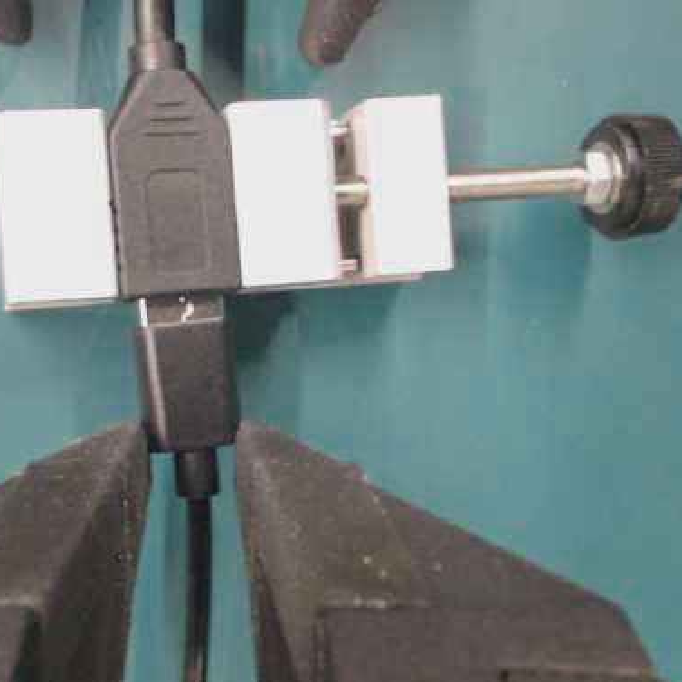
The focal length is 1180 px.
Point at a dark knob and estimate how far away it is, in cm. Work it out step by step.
Pixel: (648, 143)
Endpoints: (635, 116), (635, 236)
Apparent span = 236 - 116 = 120 px
Real span ~ 1.6 cm
Distance from the camera = focal length * real span / apparent span = 1180 * 1.6 / 120 = 15.7 cm
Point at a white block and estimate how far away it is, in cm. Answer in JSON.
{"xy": [49, 154], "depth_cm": 16.2}
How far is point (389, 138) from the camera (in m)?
0.16
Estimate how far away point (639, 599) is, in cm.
18.7
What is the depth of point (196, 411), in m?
0.16
